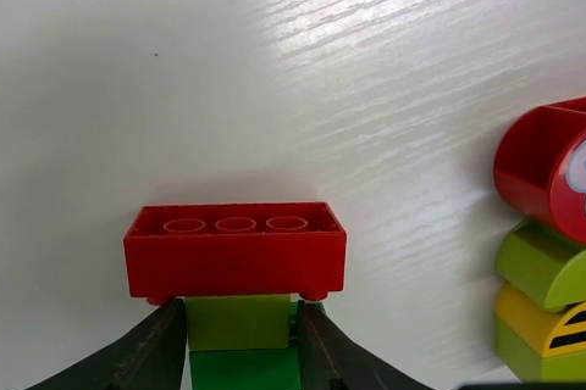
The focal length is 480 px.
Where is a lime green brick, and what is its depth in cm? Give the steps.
Pixel: (225, 323)
Edge pixels: (187, 324), (289, 321)
Size in the image = sqrt((289 - 187)^2 + (324 - 321)^2) = 102 px
Actual size ≈ 3.1 cm
Depth = focal length * actual size / size in the image = 480 * 3.1 / 102 = 14.6 cm
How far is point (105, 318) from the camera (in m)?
0.18
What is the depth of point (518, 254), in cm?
16.7
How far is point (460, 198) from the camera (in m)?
0.17
